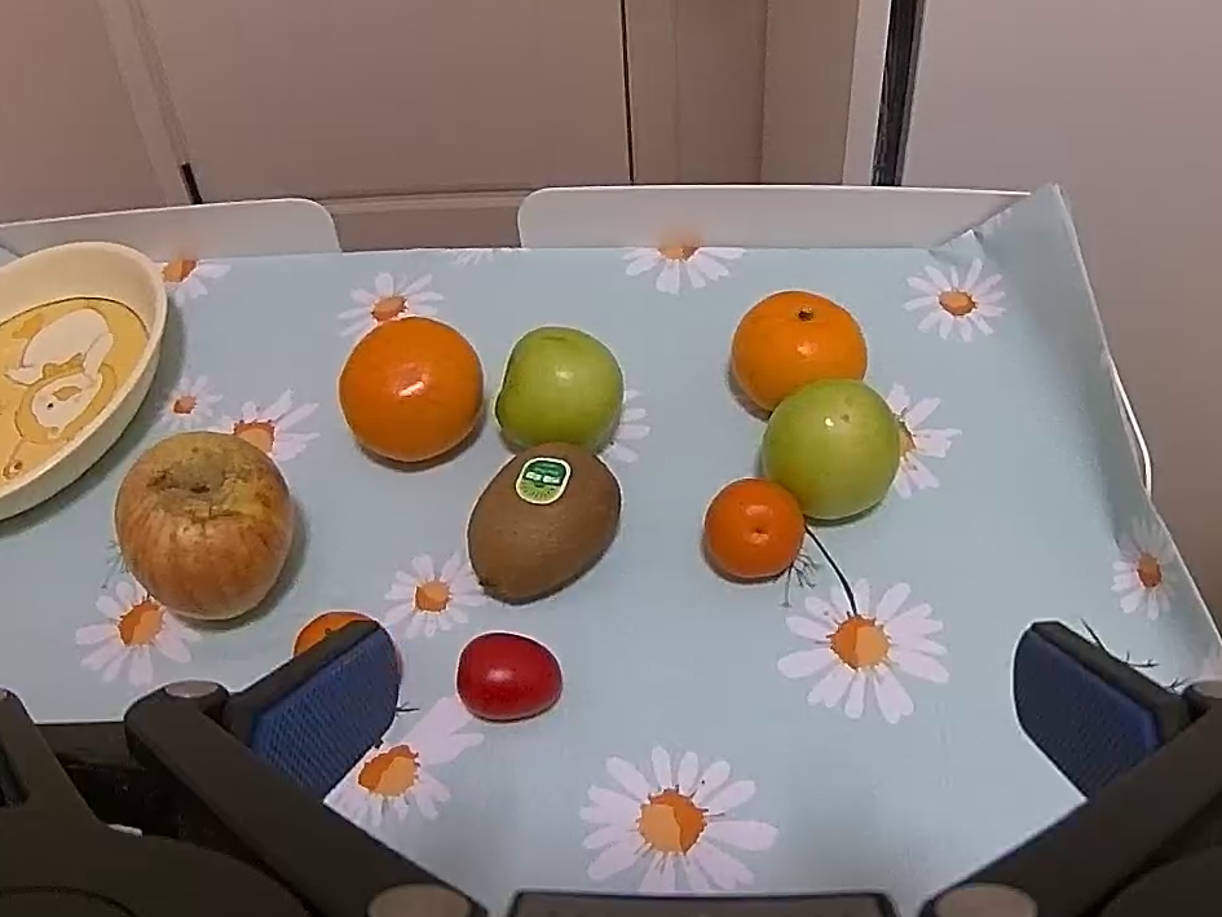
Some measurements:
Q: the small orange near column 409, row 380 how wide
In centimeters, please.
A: 6.2
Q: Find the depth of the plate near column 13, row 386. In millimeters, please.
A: 432
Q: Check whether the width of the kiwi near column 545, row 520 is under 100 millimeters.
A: Yes.
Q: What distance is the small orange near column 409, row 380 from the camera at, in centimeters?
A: 38.0
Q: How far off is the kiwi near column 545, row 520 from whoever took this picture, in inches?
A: 13.5
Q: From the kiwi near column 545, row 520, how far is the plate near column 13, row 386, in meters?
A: 0.335
